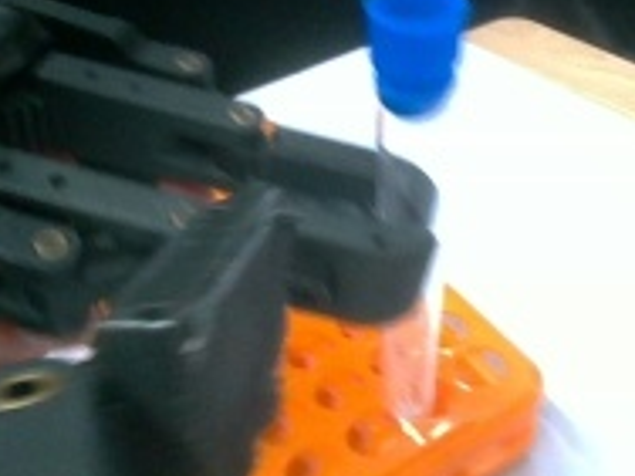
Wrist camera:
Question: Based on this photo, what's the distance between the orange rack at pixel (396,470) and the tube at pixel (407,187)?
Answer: Somewhere around 0.128 m.

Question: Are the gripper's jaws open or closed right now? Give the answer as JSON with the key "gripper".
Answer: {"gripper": "closed"}

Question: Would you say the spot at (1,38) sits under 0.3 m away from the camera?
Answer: yep

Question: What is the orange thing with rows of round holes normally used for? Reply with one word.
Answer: Holding

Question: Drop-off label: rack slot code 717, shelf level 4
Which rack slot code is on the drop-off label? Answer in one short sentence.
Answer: The rack slot code is 717.

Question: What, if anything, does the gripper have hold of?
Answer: The gripper is holding a clear tube with a blue cap.

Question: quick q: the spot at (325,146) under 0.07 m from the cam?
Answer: nope

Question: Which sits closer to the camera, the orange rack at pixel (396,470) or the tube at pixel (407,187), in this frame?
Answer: It's the tube.

